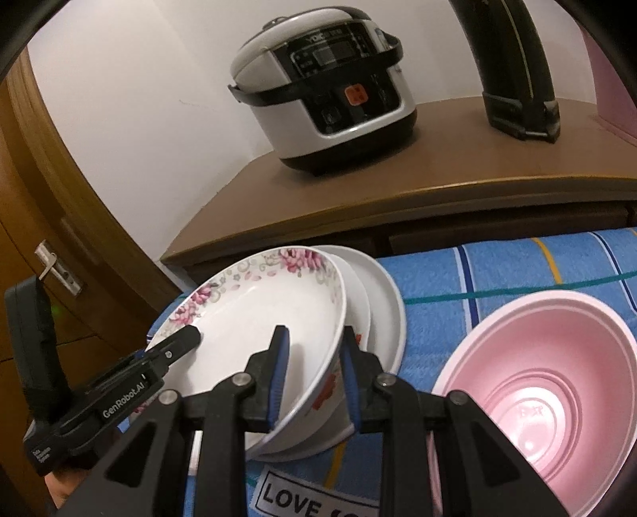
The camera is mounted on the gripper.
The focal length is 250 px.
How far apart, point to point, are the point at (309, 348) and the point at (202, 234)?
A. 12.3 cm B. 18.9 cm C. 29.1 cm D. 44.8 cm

C

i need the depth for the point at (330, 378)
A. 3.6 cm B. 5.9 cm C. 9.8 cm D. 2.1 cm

C

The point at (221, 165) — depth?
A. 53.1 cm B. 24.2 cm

A

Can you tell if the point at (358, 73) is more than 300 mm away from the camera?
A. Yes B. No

B

